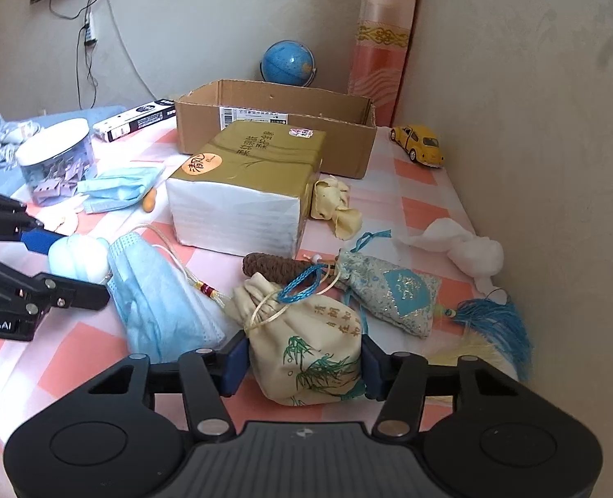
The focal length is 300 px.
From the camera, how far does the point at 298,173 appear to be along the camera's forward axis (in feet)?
0.674

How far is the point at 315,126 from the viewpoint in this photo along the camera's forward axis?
0.294 meters

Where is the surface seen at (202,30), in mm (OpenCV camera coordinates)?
(-453, -976, 1040)

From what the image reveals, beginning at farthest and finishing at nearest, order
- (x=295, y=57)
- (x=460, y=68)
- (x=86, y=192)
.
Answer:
(x=295, y=57)
(x=460, y=68)
(x=86, y=192)

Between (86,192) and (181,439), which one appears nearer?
(181,439)

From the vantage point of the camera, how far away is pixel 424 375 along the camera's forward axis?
0.254 feet

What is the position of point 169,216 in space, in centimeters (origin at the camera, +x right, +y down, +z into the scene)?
(-12.2, -3.1, 25.4)

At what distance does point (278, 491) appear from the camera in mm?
38

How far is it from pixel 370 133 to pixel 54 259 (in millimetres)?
296

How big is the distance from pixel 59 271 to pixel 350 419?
19.1 cm

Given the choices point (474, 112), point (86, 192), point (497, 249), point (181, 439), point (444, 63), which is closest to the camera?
point (181, 439)

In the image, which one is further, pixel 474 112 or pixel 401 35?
pixel 401 35

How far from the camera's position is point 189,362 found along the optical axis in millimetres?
85

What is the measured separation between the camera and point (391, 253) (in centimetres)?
24.4

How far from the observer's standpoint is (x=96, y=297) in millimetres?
160

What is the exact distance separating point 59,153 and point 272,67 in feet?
3.108

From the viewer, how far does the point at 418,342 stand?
180mm

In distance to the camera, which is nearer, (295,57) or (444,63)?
(444,63)

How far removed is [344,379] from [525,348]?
0.161 metres

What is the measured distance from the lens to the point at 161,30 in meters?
1.032

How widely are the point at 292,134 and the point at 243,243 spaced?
11.5cm

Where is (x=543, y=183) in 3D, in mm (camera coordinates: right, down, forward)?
(192, -57, 189)

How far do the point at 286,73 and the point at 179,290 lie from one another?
1.060 metres
